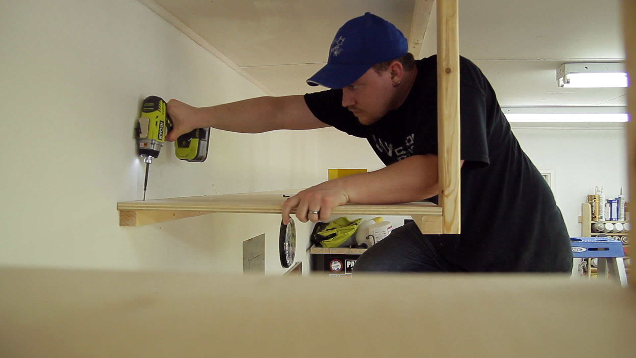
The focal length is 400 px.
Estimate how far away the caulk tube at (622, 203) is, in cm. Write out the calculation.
Edge pixels: (621, 187), (621, 221)
Actual size ≈ 39.5 cm
Size in pixels = 221 - 187 = 34 px
Distance from the camera = focal length * actual size / size in pixels = 400 * 39.5 / 34 = 464.7 cm
